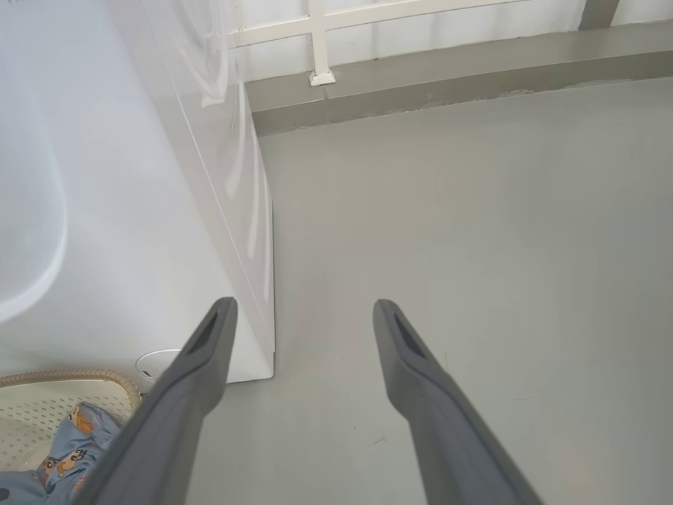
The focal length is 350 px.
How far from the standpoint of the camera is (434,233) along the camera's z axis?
2.071 feet

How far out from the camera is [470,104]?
37.35 inches

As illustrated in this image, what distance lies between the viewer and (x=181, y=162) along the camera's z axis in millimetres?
217

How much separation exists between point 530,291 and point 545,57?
76.2 cm

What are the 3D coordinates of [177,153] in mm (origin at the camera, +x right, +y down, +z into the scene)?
(-102, -64, 212)

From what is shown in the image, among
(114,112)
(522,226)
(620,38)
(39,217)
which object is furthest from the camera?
(620,38)

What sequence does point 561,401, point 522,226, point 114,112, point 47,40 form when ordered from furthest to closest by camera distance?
point 522,226, point 561,401, point 114,112, point 47,40

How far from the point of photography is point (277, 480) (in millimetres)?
382

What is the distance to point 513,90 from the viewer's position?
3.120 ft

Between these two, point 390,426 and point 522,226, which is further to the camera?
point 522,226

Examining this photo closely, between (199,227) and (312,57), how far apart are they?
879mm

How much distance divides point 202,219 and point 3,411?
1.292ft

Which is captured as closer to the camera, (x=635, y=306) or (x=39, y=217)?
(x=39, y=217)

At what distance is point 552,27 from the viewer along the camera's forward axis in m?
1.059

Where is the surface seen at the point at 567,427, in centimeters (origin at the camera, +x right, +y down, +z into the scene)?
(25.7, 19.5, 40.4)

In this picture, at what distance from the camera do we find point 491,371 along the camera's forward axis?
0.455m

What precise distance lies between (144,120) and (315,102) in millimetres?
773

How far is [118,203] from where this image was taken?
22.3 centimetres

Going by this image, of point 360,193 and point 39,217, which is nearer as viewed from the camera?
point 39,217

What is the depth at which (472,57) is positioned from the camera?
99.2 cm

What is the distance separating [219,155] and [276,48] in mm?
770

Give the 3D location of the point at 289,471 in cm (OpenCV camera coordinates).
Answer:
(-5.3, 25.2, 38.8)

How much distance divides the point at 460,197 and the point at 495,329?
0.290 metres
